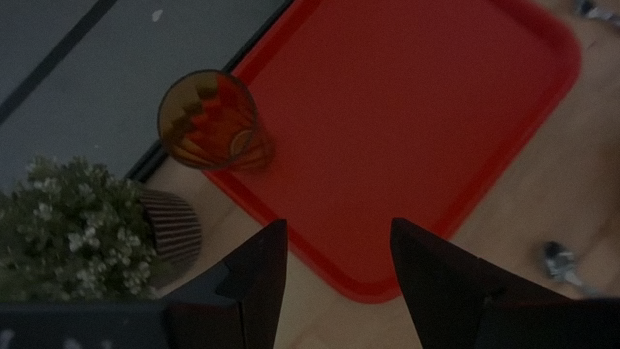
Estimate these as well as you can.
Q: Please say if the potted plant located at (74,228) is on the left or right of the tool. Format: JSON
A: {"result": "left"}
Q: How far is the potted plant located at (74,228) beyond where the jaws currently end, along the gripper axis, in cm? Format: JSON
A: {"result_cm": 11.1}
